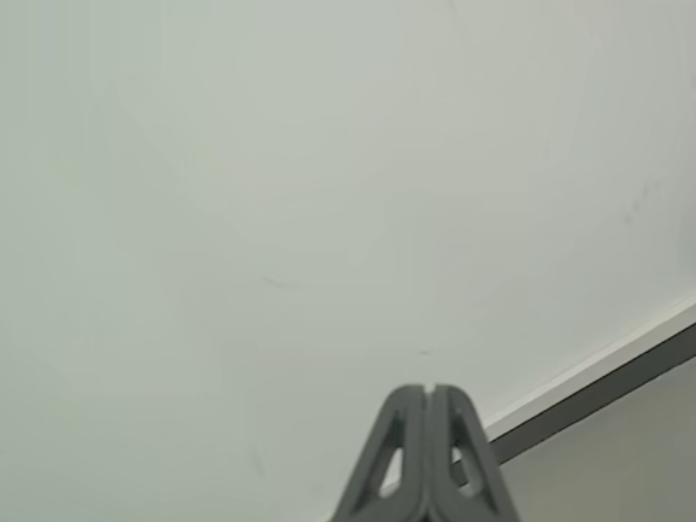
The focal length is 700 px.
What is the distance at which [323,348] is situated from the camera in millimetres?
801

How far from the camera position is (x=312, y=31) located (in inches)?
26.00

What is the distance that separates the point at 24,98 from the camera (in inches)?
28.15

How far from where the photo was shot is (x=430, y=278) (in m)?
0.751

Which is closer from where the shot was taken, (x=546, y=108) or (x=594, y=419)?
(x=546, y=108)

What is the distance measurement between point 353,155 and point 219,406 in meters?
0.354

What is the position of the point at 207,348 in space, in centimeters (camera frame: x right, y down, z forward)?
(-16.1, 10.1, 81.5)

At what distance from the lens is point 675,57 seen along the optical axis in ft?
2.070

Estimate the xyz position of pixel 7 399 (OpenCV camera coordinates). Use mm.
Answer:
(-411, 169, 876)

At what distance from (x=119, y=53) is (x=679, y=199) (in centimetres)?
55.2

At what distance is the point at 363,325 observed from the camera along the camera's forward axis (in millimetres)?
784

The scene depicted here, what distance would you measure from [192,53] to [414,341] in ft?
1.194

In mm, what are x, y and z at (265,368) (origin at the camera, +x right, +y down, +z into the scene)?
(-97, 126, 820)

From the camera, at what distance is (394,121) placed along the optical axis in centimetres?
68.4

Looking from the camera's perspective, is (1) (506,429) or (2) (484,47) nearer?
(2) (484,47)

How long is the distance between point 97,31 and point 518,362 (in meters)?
0.534

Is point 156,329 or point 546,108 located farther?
point 156,329

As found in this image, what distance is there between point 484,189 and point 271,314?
0.271 metres

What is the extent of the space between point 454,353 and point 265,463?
290mm

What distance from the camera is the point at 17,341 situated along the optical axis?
0.836 metres

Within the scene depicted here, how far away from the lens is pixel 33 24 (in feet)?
2.247
